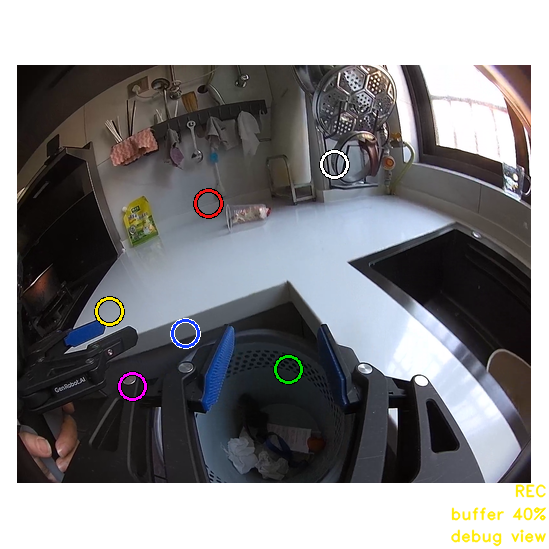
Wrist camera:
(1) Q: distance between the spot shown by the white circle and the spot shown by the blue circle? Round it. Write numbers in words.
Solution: Fifty-five centimetres
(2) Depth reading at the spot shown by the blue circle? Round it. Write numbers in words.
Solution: Twenty-six centimetres
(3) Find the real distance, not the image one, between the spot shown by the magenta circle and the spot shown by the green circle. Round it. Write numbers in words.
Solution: Twenty-nine centimetres
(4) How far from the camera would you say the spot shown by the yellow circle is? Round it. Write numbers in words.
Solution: Twenty-nine centimetres
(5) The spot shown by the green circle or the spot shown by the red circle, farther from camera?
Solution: The spot shown by the red circle
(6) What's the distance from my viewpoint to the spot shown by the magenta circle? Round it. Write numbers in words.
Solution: Six centimetres
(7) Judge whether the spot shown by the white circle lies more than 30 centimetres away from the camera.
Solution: Yes
